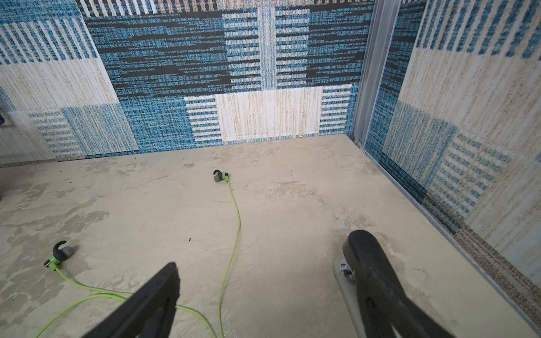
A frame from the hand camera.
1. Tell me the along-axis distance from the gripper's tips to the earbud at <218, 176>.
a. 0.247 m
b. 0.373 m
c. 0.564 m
a
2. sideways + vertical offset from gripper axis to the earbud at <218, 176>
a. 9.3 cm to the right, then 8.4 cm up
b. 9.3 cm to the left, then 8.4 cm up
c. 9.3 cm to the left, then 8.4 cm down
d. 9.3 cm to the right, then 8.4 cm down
c
